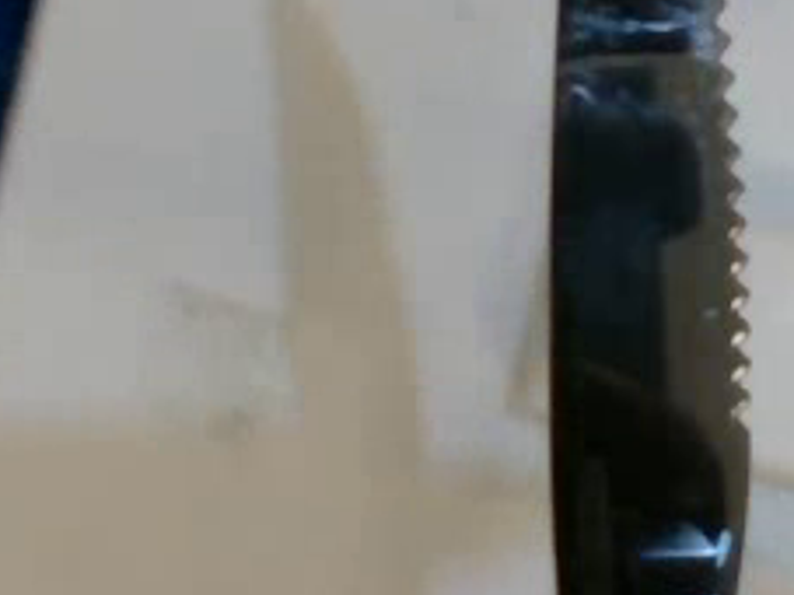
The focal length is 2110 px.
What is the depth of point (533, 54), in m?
0.290
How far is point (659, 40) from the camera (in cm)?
16.9
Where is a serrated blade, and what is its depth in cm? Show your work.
Position in the image: (648, 302)
Edges: (553, 255), (738, 249)
Size in pixels = √((738 − 553)² + (255 − 249)²) = 185 px
Actual size ≈ 1.5 cm
Distance = focal length × actual size / size in pixels = 2110 × 1.5 / 185 = 17.1 cm
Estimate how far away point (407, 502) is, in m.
0.295
